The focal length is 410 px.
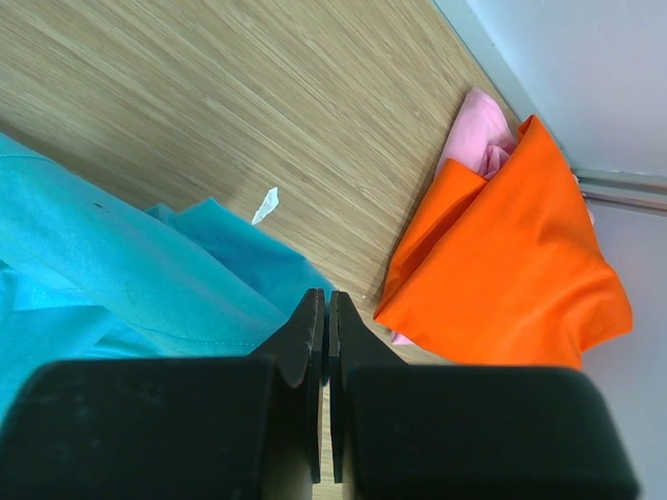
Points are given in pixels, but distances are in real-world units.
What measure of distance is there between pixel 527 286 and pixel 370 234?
0.446 feet

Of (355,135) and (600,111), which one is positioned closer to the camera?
(355,135)

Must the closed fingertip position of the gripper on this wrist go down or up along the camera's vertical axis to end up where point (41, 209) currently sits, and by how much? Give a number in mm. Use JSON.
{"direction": "up", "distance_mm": 33}

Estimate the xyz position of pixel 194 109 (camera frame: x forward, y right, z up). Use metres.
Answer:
(0.232, -0.080, 0.080)

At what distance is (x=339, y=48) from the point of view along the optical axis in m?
0.267

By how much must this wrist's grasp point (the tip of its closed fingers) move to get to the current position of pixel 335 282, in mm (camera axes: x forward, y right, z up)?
(169, 3, -8)

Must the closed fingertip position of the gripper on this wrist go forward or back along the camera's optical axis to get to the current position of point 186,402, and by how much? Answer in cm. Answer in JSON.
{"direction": "back", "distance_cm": 11.7}

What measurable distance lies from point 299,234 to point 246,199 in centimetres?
4.7

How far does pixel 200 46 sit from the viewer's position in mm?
224

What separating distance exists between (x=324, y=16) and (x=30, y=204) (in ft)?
0.652

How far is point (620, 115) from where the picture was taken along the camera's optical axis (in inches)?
14.26

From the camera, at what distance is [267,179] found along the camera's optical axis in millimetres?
266

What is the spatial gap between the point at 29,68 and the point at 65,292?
10.9 centimetres

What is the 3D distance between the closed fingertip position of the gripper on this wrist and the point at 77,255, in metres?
0.096

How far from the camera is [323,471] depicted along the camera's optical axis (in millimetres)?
114

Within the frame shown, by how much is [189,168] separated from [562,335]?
13.08 inches

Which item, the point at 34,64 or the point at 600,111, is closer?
the point at 34,64

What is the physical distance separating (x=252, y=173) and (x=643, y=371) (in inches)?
15.35

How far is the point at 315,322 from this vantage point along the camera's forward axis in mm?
107

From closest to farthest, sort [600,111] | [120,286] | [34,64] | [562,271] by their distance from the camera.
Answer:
[120,286] < [34,64] < [562,271] < [600,111]

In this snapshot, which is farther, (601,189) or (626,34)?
(601,189)

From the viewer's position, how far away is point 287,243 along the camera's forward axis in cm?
28.7

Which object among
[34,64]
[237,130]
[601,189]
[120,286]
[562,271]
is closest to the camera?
[120,286]

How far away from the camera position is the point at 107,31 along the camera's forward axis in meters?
0.201

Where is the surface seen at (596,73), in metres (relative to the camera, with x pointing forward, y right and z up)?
(0.331, 0.215, 0.145)

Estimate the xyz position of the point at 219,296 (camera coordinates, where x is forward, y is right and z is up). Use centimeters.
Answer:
(15.7, -4.4, -1.8)

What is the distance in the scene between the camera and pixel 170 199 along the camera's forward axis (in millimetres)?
239
